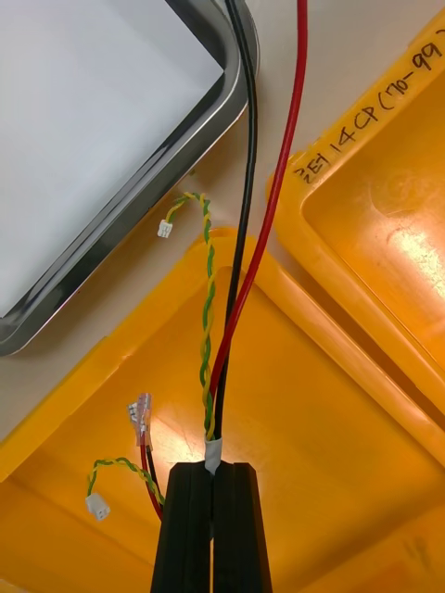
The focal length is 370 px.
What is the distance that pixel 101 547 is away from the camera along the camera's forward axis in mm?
325

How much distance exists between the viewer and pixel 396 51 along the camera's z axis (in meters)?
0.20

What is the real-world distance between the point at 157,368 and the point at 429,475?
25.0 centimetres

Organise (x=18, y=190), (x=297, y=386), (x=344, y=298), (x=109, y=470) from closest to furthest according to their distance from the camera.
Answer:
(x=344, y=298) → (x=18, y=190) → (x=297, y=386) → (x=109, y=470)

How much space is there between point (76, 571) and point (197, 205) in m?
0.31

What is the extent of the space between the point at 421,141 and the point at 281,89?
0.293ft

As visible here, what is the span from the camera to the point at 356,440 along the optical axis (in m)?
0.29

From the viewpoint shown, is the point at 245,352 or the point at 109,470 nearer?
the point at 245,352

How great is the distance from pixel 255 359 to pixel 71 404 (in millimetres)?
127

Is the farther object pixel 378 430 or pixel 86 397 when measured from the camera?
pixel 378 430

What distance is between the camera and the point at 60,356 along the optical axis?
266mm

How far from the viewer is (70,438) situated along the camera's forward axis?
0.29 m

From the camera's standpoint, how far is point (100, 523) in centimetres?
32.5

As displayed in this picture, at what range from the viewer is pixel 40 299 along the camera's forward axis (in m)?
0.22

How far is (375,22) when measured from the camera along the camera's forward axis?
195 mm

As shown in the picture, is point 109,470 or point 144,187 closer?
point 144,187

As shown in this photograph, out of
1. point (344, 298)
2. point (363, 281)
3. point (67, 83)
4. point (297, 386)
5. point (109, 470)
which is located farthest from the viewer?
point (109, 470)

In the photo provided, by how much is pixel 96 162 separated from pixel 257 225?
0.342 ft

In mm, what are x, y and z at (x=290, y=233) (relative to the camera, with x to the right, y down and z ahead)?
(35, -29, 168)

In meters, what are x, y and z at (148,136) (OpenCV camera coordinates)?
(-0.038, -0.092, 0.210)

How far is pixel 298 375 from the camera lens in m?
0.27

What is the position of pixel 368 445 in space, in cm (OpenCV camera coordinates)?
(12.5, 12.1, 29.5)

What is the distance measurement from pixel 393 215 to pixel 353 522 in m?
0.27
